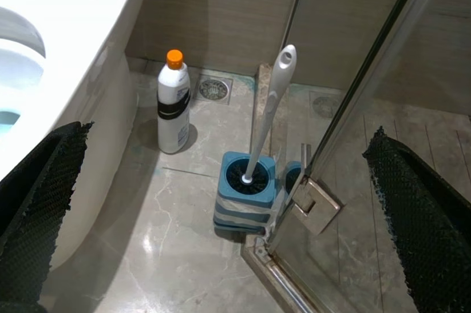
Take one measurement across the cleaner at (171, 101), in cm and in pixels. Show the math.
Physical span ≈ 7.1 cm
Edge pixels: (157, 101), (189, 101)
Span in pixels = 189 − 157 = 32 px
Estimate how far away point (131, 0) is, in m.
0.583
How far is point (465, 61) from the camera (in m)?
0.270
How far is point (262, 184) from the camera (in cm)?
66.8
